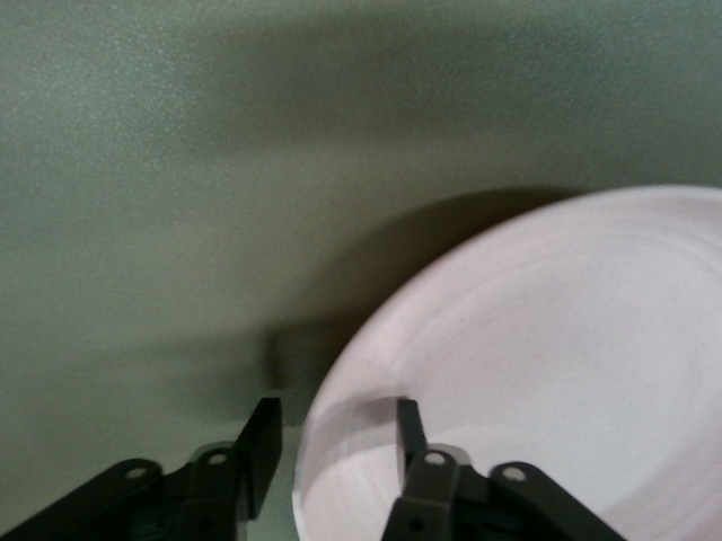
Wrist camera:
The pink plate located at (564, 371) appears at a camera distance of 16 centimeters.
The distance from the camera to pixel (558, 140) comes out to 13 centimeters.
Pixel (108, 186) has a depth from the camera of 13 centimeters.
Along the optical axis, pixel (668, 451) is offset behind pixel (88, 327) by 3 centimeters.
